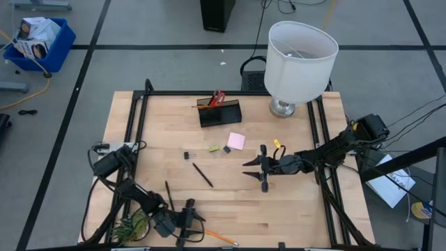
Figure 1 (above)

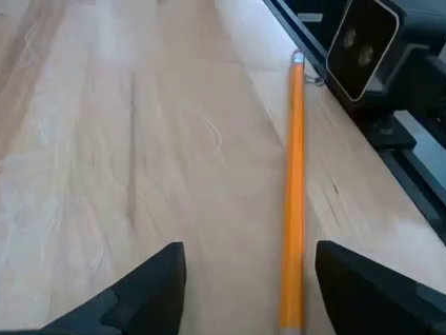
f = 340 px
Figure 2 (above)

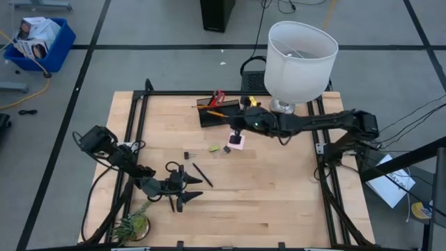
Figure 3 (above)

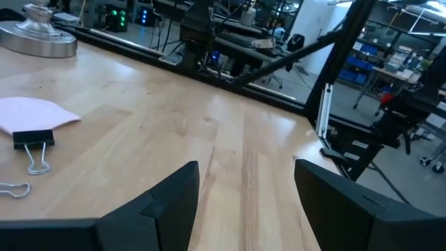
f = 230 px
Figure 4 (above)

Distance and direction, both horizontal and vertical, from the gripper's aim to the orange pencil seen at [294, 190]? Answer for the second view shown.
right 1.9 cm and up 1.3 cm
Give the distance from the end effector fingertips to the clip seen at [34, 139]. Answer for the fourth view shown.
24.2 cm
